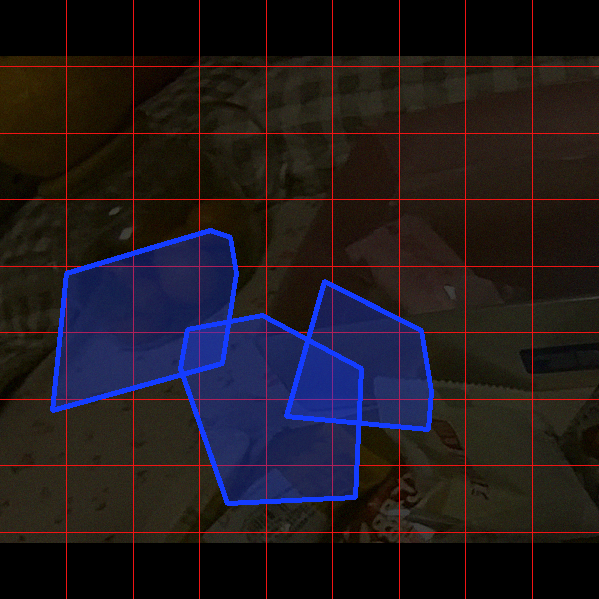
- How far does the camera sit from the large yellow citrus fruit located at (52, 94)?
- 357 millimeters
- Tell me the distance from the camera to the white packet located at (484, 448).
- 201 millimeters
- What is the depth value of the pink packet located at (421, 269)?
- 297 millimeters
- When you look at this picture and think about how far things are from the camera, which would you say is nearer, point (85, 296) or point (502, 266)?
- point (502, 266)
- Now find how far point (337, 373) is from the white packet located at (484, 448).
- 93 millimeters
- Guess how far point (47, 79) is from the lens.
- 355 millimeters
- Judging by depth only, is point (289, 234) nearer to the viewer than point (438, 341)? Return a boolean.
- false
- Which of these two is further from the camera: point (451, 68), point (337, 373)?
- point (451, 68)
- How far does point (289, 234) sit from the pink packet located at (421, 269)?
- 173 millimeters
